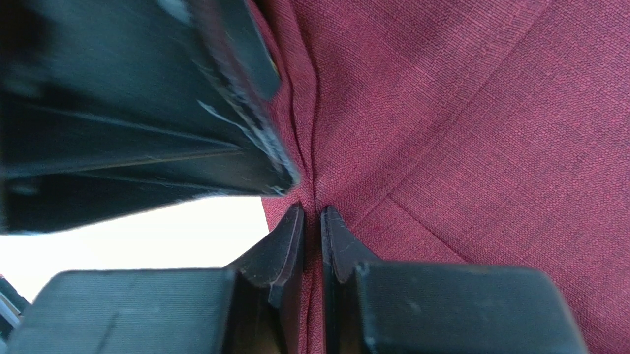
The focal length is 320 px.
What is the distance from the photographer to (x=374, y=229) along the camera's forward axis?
15.2 centimetres

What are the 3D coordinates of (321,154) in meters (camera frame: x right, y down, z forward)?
(0.005, -0.010, 0.145)

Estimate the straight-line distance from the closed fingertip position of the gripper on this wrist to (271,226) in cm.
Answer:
2.6

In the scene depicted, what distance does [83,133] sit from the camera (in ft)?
0.200

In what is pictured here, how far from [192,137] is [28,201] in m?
0.036

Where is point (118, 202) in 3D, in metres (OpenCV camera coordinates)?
(-0.049, 0.007, 0.079)

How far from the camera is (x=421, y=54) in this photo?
0.444 feet

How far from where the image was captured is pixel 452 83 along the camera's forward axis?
13.5 centimetres

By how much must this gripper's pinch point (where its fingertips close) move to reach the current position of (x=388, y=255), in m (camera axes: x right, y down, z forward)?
(0.038, 0.022, 0.004)

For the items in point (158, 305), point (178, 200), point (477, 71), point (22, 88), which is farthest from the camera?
point (477, 71)

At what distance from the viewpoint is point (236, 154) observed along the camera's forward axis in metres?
0.084

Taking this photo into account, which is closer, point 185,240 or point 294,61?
point 294,61

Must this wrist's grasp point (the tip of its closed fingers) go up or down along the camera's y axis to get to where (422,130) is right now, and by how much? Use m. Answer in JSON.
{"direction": "up", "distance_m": 0.038}

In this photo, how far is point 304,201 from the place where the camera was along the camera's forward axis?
0.148 metres

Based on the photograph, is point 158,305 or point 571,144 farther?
point 571,144

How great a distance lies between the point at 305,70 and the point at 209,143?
0.254 ft

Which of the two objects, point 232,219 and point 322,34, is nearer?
point 322,34

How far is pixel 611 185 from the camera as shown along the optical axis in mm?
137

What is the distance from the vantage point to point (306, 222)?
0.146 m

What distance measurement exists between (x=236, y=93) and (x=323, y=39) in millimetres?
87

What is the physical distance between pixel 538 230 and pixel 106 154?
0.170 meters

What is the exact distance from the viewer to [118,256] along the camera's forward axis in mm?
189

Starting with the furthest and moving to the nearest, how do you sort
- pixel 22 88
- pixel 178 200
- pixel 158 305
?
pixel 178 200
pixel 22 88
pixel 158 305

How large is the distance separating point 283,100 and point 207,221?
81 millimetres

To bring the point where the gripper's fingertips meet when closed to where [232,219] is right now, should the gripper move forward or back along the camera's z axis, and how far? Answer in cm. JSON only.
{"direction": "forward", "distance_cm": 2.2}

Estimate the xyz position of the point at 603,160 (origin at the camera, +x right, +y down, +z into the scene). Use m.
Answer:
(0.126, -0.007, 0.135)

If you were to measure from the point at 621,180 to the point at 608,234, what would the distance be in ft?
0.081
